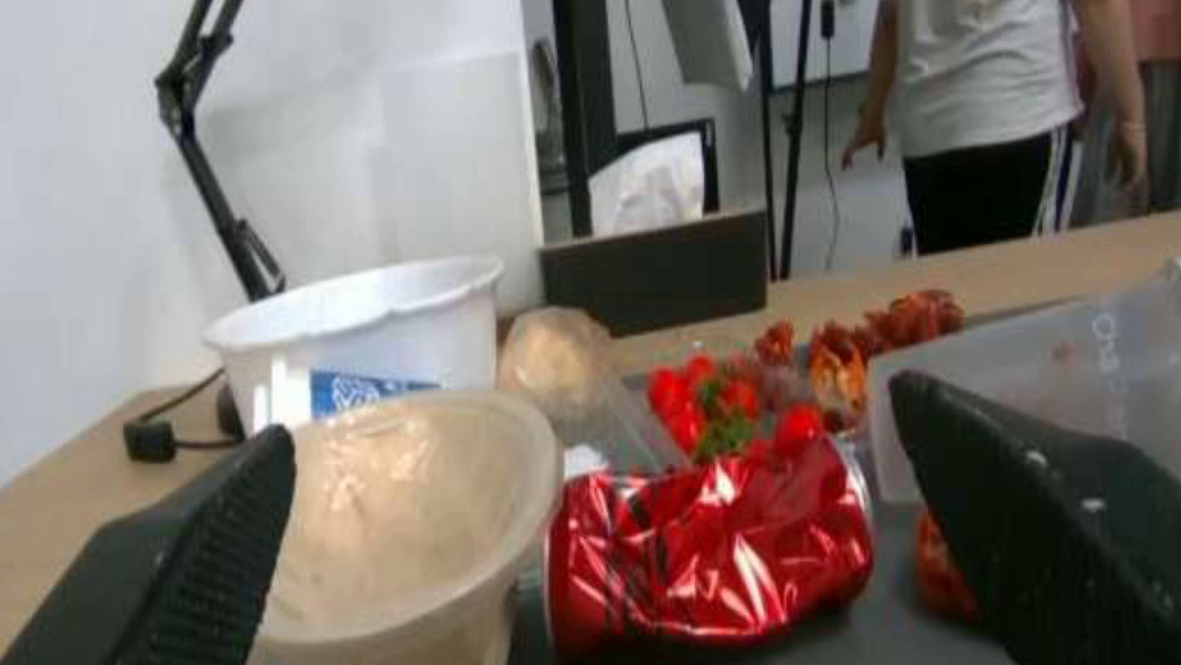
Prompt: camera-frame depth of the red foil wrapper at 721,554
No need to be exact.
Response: about 30 cm

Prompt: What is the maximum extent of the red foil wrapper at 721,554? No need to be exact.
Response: about 13 cm

